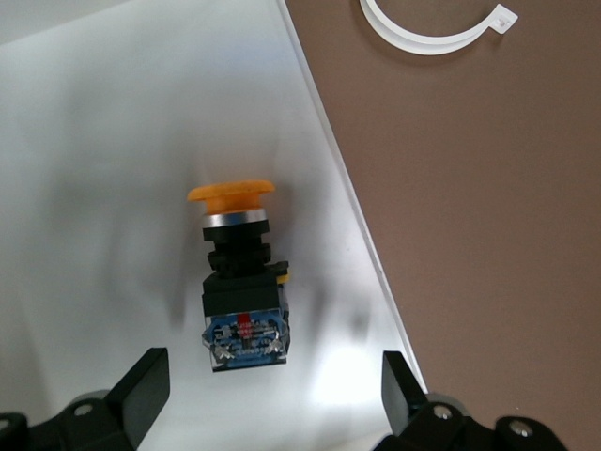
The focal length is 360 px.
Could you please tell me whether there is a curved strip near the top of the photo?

Yes, there is a curved strip near the top right.

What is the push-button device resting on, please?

A shiny white surface

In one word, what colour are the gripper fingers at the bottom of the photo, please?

Black

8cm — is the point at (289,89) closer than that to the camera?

nope

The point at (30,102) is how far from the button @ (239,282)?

about 14.4cm

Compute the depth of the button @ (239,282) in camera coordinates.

about 15.5cm

